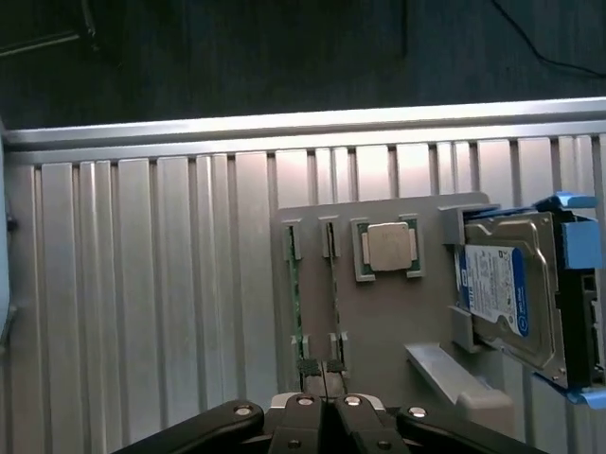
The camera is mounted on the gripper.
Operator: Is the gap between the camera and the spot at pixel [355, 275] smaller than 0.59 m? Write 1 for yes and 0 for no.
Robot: 1
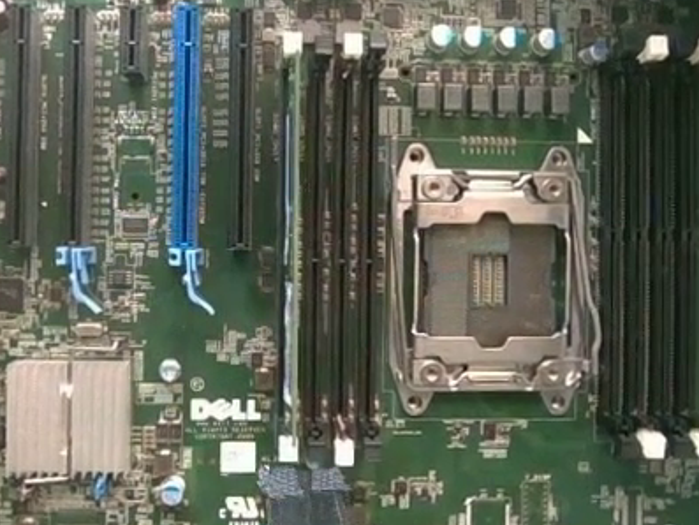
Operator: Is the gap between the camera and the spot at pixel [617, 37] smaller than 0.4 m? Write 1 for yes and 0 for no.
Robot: 1
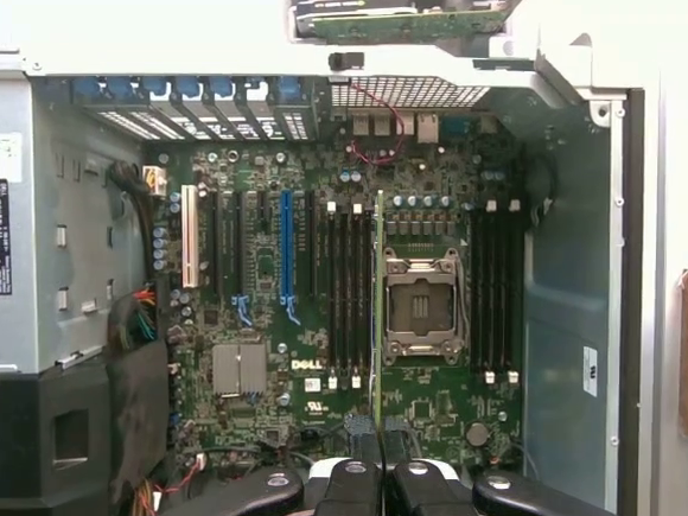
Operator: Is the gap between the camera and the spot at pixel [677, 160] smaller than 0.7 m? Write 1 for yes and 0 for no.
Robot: 1
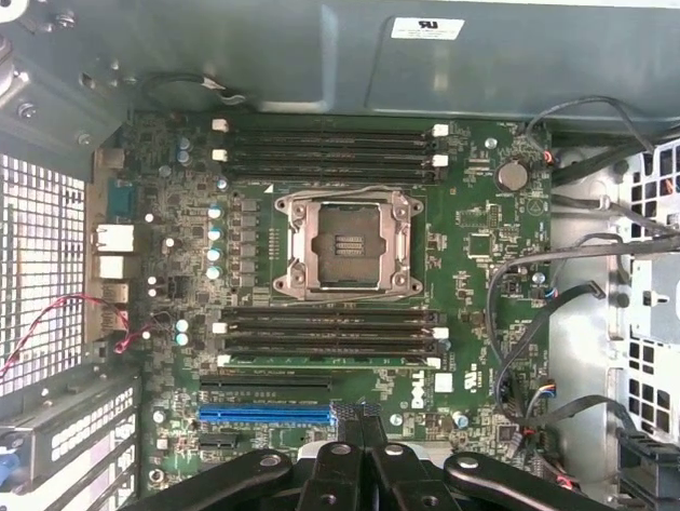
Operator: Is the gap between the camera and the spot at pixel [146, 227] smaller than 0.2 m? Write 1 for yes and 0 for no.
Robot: 0
